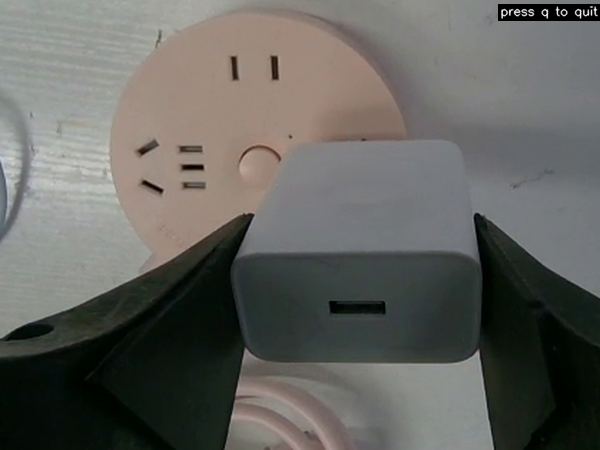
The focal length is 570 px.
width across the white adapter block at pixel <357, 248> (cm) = 4.9
